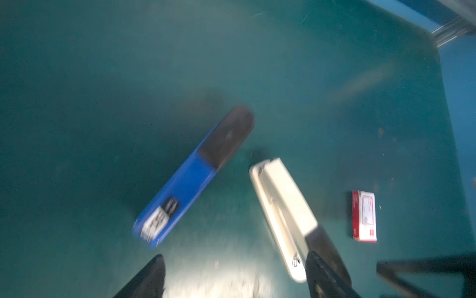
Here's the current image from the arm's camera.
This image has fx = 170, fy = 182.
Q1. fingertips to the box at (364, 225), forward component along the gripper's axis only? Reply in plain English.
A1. Approx. 12.2 cm.

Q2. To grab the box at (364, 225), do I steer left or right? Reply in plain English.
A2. My answer: right.

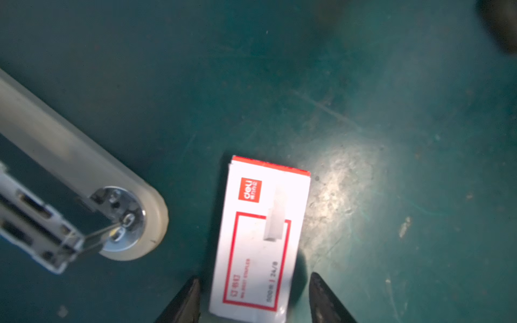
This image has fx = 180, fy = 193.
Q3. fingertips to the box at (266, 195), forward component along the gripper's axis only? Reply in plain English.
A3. Approx. 0.8 cm.

